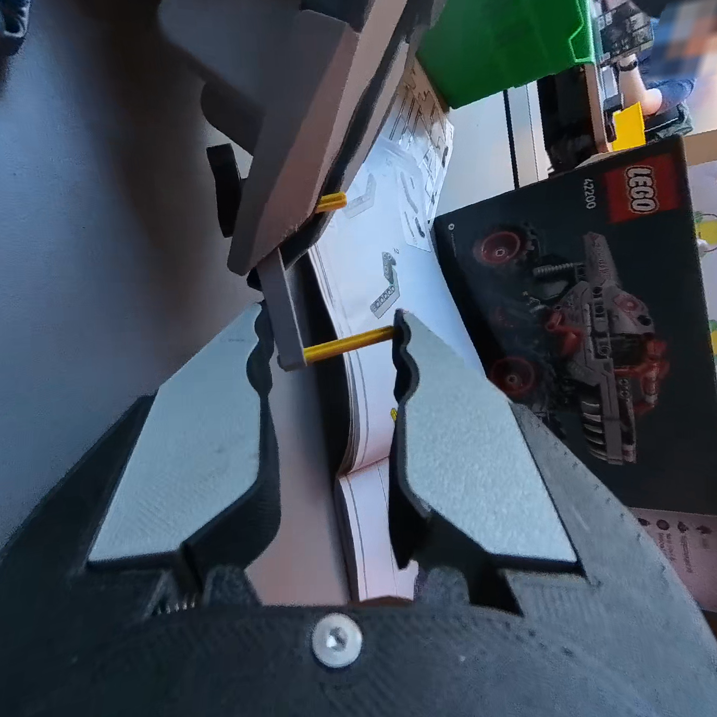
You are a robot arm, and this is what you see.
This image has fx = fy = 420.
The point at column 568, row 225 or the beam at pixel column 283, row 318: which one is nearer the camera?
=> The beam at pixel column 283, row 318
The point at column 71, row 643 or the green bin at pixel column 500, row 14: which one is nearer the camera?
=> The point at column 71, row 643
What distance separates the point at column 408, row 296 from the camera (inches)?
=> 9.6 in
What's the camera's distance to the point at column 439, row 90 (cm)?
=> 34.3 cm
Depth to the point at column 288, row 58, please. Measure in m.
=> 0.097 m
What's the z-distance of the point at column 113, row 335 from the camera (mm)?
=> 124 mm
